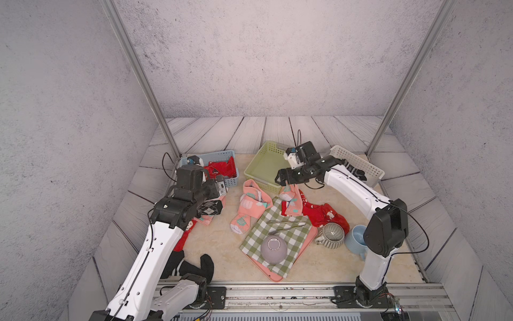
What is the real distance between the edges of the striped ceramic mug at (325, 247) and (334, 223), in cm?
11.8
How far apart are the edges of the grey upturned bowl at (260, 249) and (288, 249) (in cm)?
11.5
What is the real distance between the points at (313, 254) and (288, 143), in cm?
63.6
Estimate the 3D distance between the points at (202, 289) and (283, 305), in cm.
30.2
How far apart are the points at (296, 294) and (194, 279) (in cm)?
38.0
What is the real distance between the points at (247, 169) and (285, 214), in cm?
30.3
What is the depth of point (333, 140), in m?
1.210
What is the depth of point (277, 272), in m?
0.788
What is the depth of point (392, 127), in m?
1.051
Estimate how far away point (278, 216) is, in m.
0.957
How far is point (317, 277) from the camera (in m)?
0.802
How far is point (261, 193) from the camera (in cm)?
98.2
